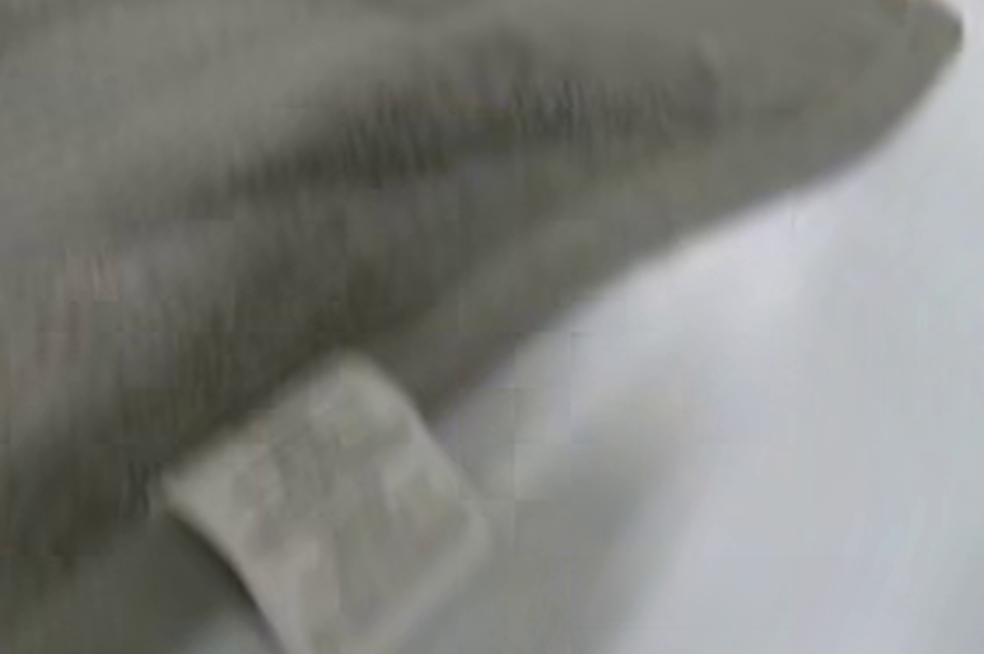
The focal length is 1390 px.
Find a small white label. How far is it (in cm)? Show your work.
Position in the image: (337, 519)
Edge pixels: (260, 418), (418, 623)
Span in the image = sqrt((418 - 260)^2 + (623 - 418)^2) = 259 px
True span ≈ 4.1 cm
Depth = focal length * true span / span in the image = 1390 * 4.1 / 259 = 22.0 cm
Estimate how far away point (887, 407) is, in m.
0.288
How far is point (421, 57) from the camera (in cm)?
30.8
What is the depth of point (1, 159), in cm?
24.3
